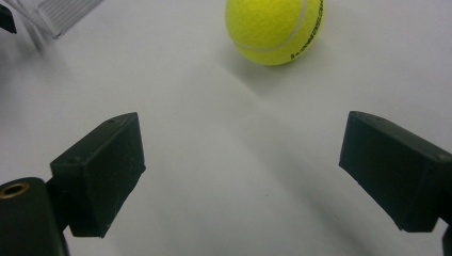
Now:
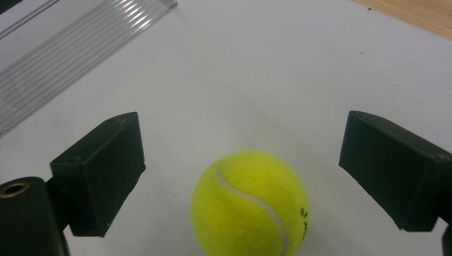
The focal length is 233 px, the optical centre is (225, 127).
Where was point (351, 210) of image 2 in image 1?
[365, 31]
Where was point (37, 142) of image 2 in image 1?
[90, 35]
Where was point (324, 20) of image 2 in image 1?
out of view
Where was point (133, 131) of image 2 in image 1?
on the gripper
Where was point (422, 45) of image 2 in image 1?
out of view
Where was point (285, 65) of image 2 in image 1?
out of view
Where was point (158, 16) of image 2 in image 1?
out of view
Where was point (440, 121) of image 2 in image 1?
out of view
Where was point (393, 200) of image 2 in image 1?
on the gripper
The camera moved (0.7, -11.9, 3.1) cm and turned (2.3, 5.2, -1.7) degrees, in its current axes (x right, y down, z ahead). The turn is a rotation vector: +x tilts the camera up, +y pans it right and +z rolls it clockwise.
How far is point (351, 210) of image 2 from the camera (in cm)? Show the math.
Match in image 1: (365, 31)
Lens distortion: small
Without the rotation = (365, 31) rotated by (-2.3, -5.2, 1.7) degrees = (338, 50)
Parallax in y = 50 - 210 = -160 px
Pixels from centre = 50 - 127 = -77 px
Depth = (focal length · move down - pixels from centre · move ahead) / parallax = (233 · (-11.9) - (-77) · 3.1) / (-160) = (-2772.7 - (-238.7)) / (-160) = -2534 / (-160) = 15.8 cm
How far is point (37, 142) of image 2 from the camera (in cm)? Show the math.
Match in image 1: (90, 35)
Lens distortion: small
Without the rotation = (90, 35) rotated by (-2.3, -5.2, 1.7) degrees = (65, 36)
Parallax in y = 36 - 142 = -106 px
Pixels from centre = 36 - 127 = -91 px
Depth = (focal length · move down - pixels from centre · move ahead) / parallax = (233 · (-11.9) - (-91) · 3.1) / (-106) = (-2772.7 - (-282.1)) / (-106) = -2490.6 / (-106) = 23.5 cm
